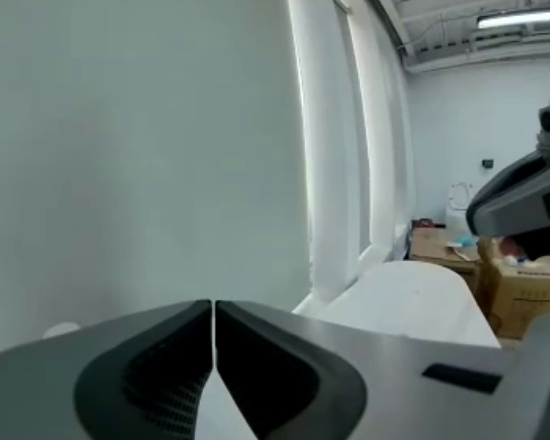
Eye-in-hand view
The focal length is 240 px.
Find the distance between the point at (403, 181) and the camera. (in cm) 242.1 cm.
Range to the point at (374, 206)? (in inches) 77.5 in.
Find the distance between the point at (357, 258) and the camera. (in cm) 133.4 cm.
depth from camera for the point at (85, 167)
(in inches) 15.4 in.
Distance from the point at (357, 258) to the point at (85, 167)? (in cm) 131.2 cm.
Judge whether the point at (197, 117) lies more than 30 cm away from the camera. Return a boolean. True
